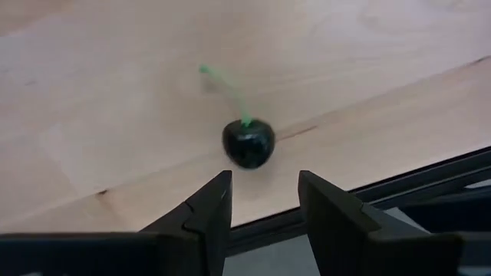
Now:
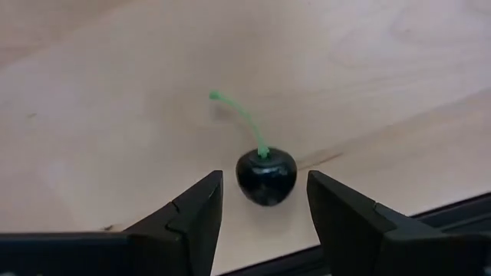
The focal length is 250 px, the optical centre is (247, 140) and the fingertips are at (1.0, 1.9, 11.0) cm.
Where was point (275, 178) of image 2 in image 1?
[256, 144]
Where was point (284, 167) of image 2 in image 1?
[263, 136]
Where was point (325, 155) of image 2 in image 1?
[301, 127]
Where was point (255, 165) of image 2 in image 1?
[238, 133]
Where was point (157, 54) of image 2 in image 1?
[151, 28]
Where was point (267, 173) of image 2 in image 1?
[248, 139]
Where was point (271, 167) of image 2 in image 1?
[252, 134]
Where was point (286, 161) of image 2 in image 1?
[266, 130]
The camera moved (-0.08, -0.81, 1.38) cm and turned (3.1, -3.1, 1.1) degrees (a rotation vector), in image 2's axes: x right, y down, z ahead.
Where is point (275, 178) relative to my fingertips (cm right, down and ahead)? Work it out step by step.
Same point in image 1: (256, 144)
Lens distortion: small
With the camera's turn undone = (256, 144) rotated by (-3.1, 3.1, -1.1) degrees = (270, 157)
Shift in y = 157 - 178 = -21 px
Pixels from centre = 157 - 140 = 17 px
Depth = (focal length * move down - pixels from centre * move ahead) / shift = (250 * (-0.81) - 17 * 1.38) / (-21) = (-202.5 - 23.46) / (-21) = -225.96 / (-21) = 10.8 cm
Right of the camera = (x - centre x) * depth / focal length = (275 - 247) * 10.8 / 250 = 1.2 cm
Down from the camera = (y - centre y) * depth / focal length = (178 - 140) * 10.8 / 250 = 1.6 cm
From the fingertips = (right, down, depth) - fingertips = (1.2, 1.6, 10.8) - (1.0, 1.9, 11.0) = (0.2, -0.3, -0.2) cm
Between the fingers? yes
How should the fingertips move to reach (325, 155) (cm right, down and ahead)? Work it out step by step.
Same point in image 1: (301, 127)
Lens distortion: small
With the camera's turn undone = (301, 127) rotated by (-3.1, 3.1, -1.1) degrees = (315, 139)
Shift in y = 139 - 155 = -16 px
Pixels from centre = 139 - 140 = -1 px
Depth = (focal length * move down - pixels from centre * move ahead) / shift = (250 * (-0.81) - (-1) * 1.38) / (-16) = (-202.5 - (-1.38)) / (-16) = -201.12 / (-16) = 12.6 cm
Right of the camera = (x - centre x) * depth / focal length = (325 - 247) * 12.6 / 250 = 3.9 cm
Down from the camera = (y - centre y) * depth / focal length = (155 - 140) * 12.6 / 250 = 0.8 cm
From the fingertips = (right, down, depth) - fingertips = (3.9, 0.8, 12.6) - (1.0, 1.9, 11.0) = (2.9, -1.1, 1.6) cm
Between the fingers? no
